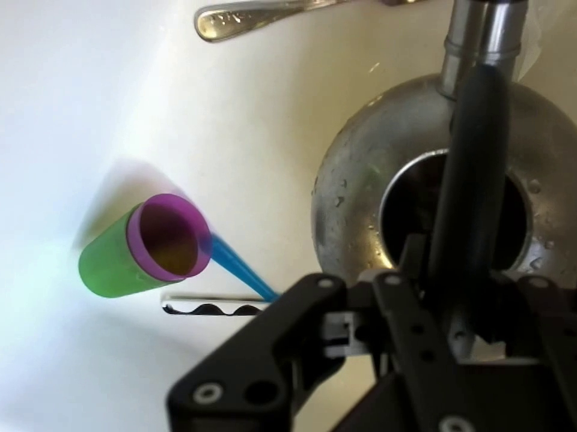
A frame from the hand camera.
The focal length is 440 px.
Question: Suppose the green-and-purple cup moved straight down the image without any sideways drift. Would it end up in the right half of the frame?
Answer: no

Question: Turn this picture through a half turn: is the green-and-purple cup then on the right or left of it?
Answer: right

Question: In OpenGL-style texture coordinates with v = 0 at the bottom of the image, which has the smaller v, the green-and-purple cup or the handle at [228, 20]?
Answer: the green-and-purple cup

